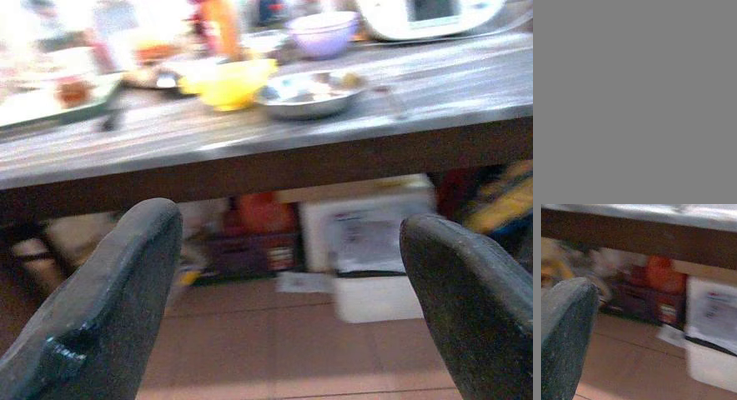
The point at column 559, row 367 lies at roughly 7.2 cm from the camera.
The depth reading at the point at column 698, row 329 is 81.0 cm.
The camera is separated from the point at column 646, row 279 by 108.5 cm.
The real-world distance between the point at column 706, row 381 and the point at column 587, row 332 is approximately 91.3 cm.
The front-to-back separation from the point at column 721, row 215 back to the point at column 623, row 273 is 80.1 cm.
